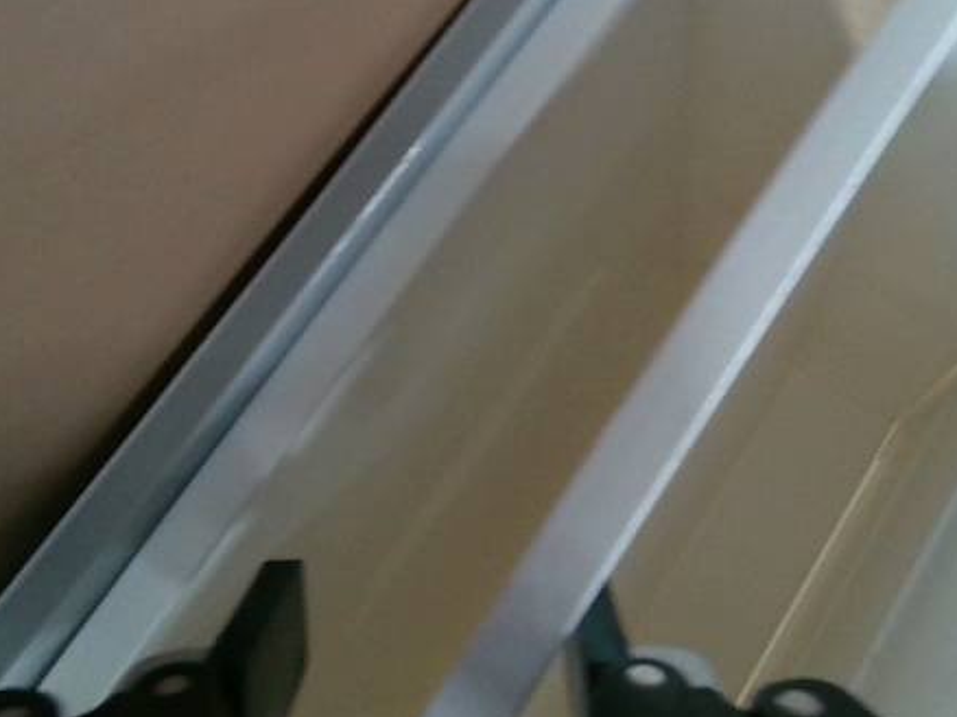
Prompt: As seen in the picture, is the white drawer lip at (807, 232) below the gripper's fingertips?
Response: no

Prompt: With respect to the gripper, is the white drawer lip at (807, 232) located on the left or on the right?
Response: right

